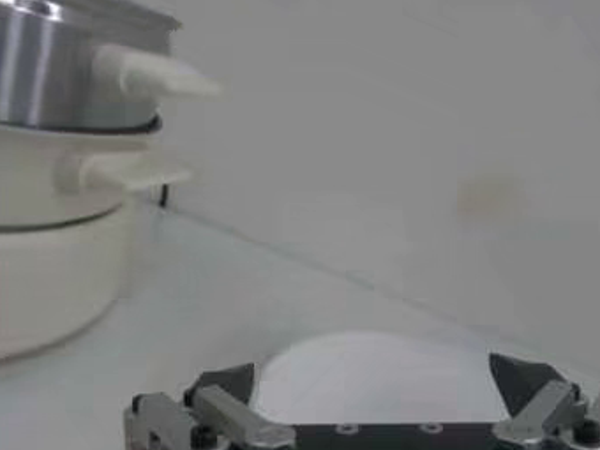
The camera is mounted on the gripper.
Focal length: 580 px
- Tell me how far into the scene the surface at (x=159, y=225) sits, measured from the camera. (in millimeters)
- 672 mm.
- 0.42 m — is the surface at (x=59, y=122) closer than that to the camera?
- Yes.
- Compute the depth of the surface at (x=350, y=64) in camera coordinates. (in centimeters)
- 65.0 cm.
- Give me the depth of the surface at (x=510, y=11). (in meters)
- 0.589 m.
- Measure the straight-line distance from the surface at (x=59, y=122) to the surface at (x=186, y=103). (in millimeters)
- 406 mm.
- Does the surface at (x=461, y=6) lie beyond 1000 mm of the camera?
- No.
